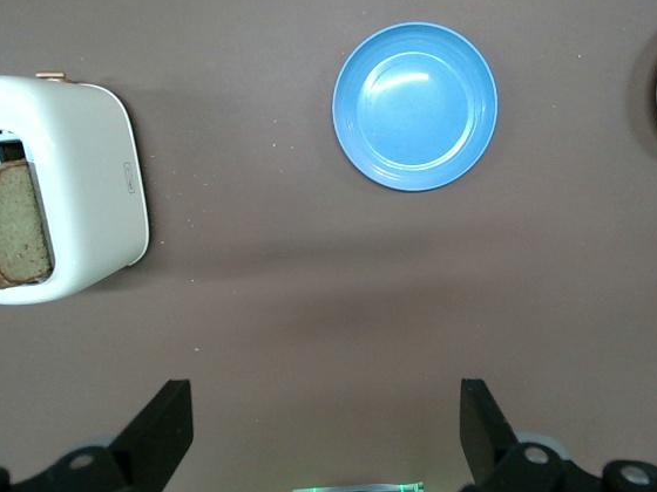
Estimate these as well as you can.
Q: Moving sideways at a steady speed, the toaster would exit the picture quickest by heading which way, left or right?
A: Left.
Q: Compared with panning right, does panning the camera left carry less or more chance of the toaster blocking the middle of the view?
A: More.
